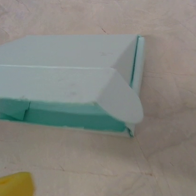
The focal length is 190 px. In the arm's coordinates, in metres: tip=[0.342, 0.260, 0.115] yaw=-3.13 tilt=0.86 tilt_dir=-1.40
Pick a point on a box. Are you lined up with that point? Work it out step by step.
Box: at (68, 79)
Spot straight below the gripper: (137, 183)
Offset right in the picture ~ -0.027 m
Offset up in the picture ~ 0.055 m
Picture right, in the arm's axes = (cos(yaw), sin(yaw)) = (cos(-3.13), sin(-3.13)) = (-1.000, -0.012)
Picture up, in the arm's axes = (-sin(yaw), cos(yaw)) = (0.012, -1.000)
Move = offset right * picture right + offset up * picture up = -0.027 * (-1.000, -0.012) + 0.055 * (0.012, -1.000) = (0.028, -0.055) m
Goal = tip + move = (0.342, 0.260) + (0.028, -0.055) = (0.370, 0.205) m
Distance to move = sqrt(0.028**2 + (-0.055)**2) = 0.062 m
Lined up (within 0.02 m)? 0.062 >= 0.02, so no
